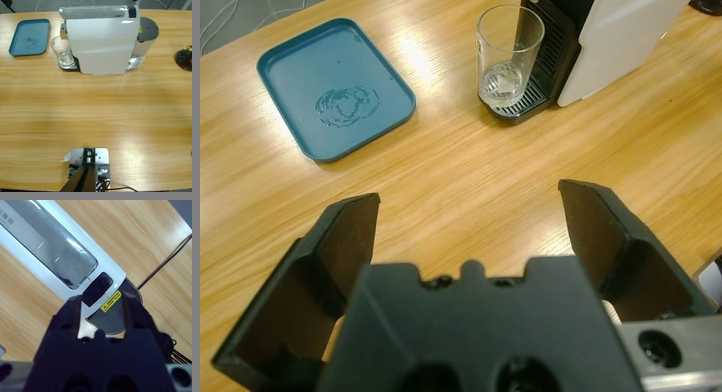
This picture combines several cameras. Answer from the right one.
> How far off is the tumbler at (509, 53) from whoever took this picture?
9.8 inches
> How far off is the spot at pixel (239, 136) from whoever took this picture?
13.2 inches
> How far off is the spot at pixel (382, 174) from whoever took this picture?
12.7 inches
> How far off is the tray at (335, 86) from whoever took this picture?
14.3 inches
> How far off is the spot at pixel (393, 255) from whoever took this picture?
11.4 inches
> How far off is the spot at pixel (643, 76) from whoever took this picture?
15.0 inches
> depth check: the spot at pixel (390, 136) vs the spot at pixel (562, 33), which is farther
the spot at pixel (390, 136)
> Depth estimate for the spot at pixel (267, 252), please.
11.4 inches
